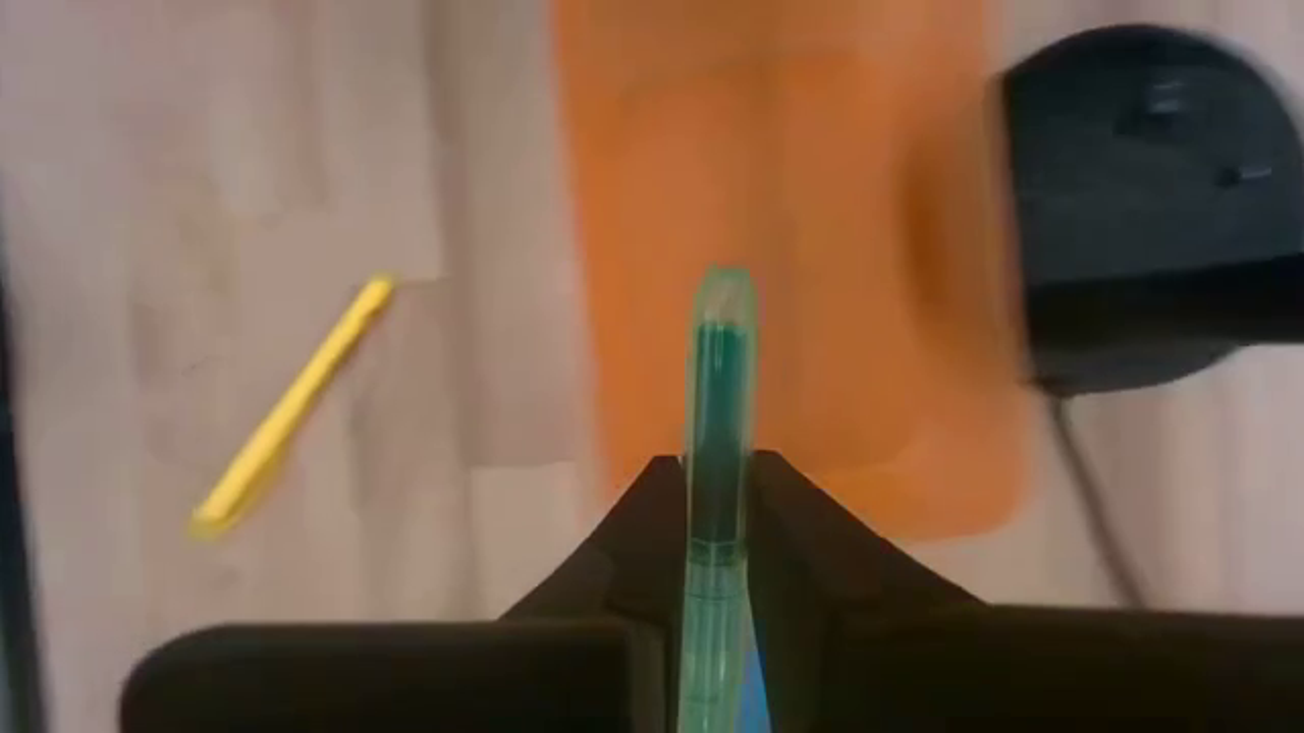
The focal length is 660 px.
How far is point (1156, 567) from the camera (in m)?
0.256
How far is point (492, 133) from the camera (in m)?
0.267
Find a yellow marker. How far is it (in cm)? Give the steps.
Position in the image: (219, 512)
Edges: (201, 536), (393, 281)
Size in pixels = sqrt((393 - 201)^2 + (536 - 281)^2) = 319 px
Actual size: about 13.8 cm
Depth = focal length * actual size / size in pixels = 660 * 13.8 / 319 = 28.6 cm
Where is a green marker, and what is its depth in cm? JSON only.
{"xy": [722, 365], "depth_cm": 9.8}
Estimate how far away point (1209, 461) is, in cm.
25.4
